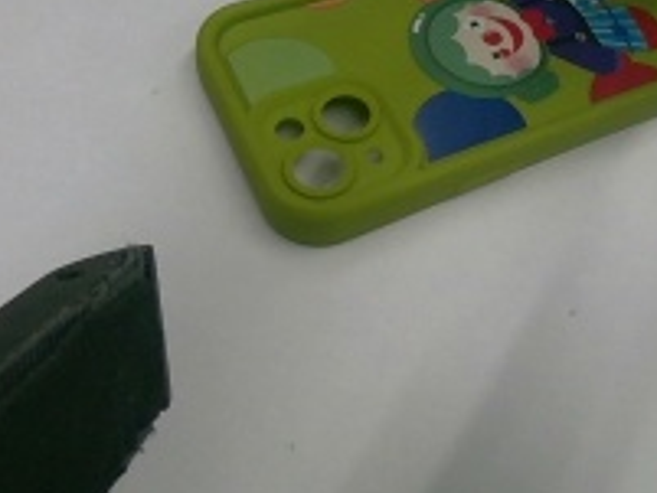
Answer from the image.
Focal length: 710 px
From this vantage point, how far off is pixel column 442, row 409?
15.4 centimetres.
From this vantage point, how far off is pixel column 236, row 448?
15.1 centimetres.
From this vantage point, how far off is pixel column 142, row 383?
9.1 centimetres.
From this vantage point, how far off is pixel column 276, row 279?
17.0 centimetres.
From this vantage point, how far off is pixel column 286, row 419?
15.4 centimetres.
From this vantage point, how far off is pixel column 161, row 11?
21.2 centimetres.
